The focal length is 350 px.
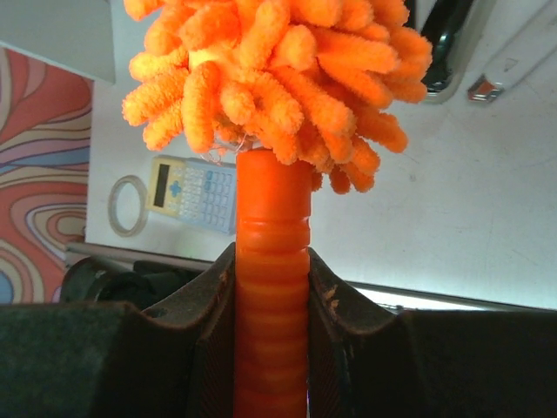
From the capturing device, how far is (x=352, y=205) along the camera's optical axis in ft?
1.13

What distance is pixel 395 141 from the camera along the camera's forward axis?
0.361 feet

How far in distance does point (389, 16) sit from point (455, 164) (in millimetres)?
227

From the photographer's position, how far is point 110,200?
56.2 centimetres

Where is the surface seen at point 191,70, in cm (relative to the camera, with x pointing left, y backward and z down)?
(2.4, -9.8, -4.0)

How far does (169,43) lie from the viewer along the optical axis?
9.5 centimetres

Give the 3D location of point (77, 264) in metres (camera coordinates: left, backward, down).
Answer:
(0.213, -0.365, 0.055)

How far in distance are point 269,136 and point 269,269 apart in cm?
4.0

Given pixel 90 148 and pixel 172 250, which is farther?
pixel 90 148

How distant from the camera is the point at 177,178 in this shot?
458mm

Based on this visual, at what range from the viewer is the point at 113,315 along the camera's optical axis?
35 millimetres

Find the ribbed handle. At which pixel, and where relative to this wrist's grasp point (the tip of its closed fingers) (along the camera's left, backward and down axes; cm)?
[271,253], offset (0.0, 4.4, -0.5)

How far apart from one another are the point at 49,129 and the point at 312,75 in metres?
0.67

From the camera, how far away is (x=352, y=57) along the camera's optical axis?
0.308 feet

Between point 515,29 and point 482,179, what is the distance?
0.12 metres

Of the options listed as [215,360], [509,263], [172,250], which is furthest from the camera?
[172,250]

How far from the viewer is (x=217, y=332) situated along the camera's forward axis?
0.07m

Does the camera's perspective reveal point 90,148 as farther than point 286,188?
Yes
